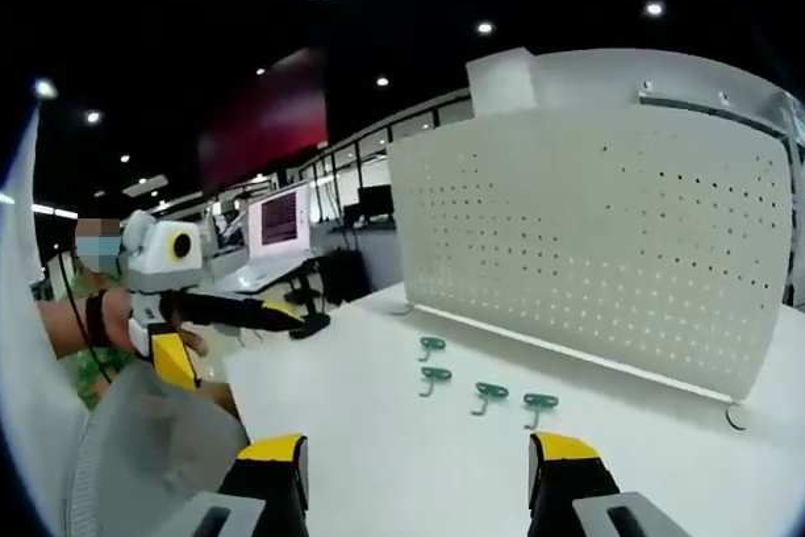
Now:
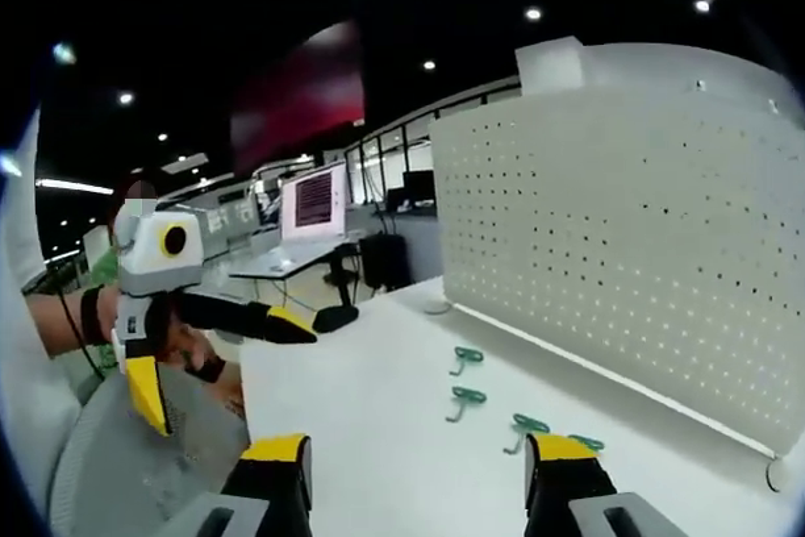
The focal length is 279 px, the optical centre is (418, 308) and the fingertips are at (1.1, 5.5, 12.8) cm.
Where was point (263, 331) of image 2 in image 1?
[260, 321]
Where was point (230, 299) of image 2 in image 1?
[229, 297]
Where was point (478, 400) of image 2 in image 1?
[444, 377]
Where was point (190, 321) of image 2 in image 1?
[191, 318]
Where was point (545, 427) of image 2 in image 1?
[506, 392]
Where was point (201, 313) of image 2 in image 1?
[202, 311]
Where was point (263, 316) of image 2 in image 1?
[259, 309]
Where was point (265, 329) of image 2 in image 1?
[261, 320]
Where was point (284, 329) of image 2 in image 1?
[279, 319]
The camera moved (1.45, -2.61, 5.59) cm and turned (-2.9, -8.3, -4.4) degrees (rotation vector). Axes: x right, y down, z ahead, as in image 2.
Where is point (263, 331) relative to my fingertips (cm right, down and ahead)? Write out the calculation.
Same point in image 1: (260, 321)
Lens distortion: significant, but it mostly cancels in the depth
Corrected for the turn = (260, 321) rotated by (2.9, 8.3, 4.4) degrees = (310, 297)
Disparity in x = 310 - 263 = 47 px
Pixels from centre = 310 - 418 = -108 px
Depth = (focal length * move right - pixels from centre * move ahead) / disparity = (279 * 1.45 - (-108) * 5.59) / 47 = (404.55 - (-603.72)) / 47 = 1008.27 / 47 = 21.5 cm
Right of the camera ≈ -13.5 cm
Down from the camera ≈ 1.9 cm
Offset = (right, down, depth) - fingertips = (-13.5, 1.9, 21.5) - (1.1, 5.5, 12.8) = (-14.6, -3.6, 8.7) cm
Between the fingers? no
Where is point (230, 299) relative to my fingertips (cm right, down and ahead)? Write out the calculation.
Same point in image 1: (229, 297)
Lens distortion: significant, but it mostly cancels in the depth
Corrected for the turn = (229, 297) rotated by (2.9, 8.3, 4.4) degrees = (284, 272)
Disparity in x = 284 - 230 = 54 px
Pixels from centre = 284 - 418 = -134 px
Depth = (focal length * move right - pixels from centre * move ahead) / disparity = (279 * 1.45 - (-134) * 5.59) / 54 = (404.55 - (-749.06)) / 54 = 1153.61 / 54 = 21.4 cm
Right of the camera ≈ -17.3 cm
Down from the camera ≈ -0.9 cm
Offset = (right, down, depth) - fingertips = (-17.3, -0.9, 21.4) - (1.1, 5.5, 12.8) = (-18.4, -6.4, 8.6) cm
Between the fingers? no
